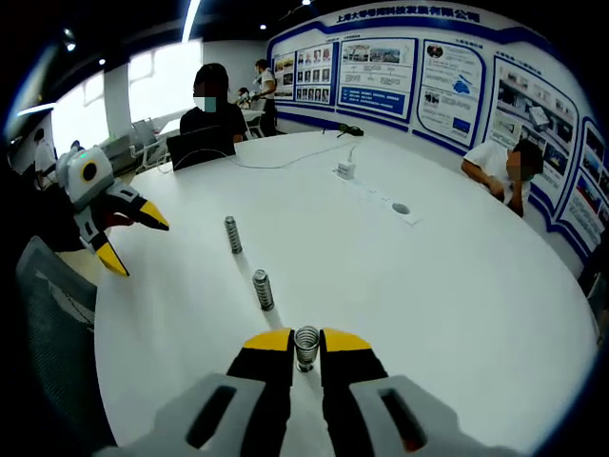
Is the spring at column 305, row 337 farther from the camera than the surface at column 279, row 199? (Y/N) -> N.
What's the depth of the surface at column 274, row 229 in this frame in m? Use a full sentence. -> The surface at column 274, row 229 lies at roughly 0.316m from the camera.
At what distance from the camera does the surface at column 455, row 280 appear in m? Use a full sentence. -> The image puts the surface at column 455, row 280 at a depth of 0.242m.
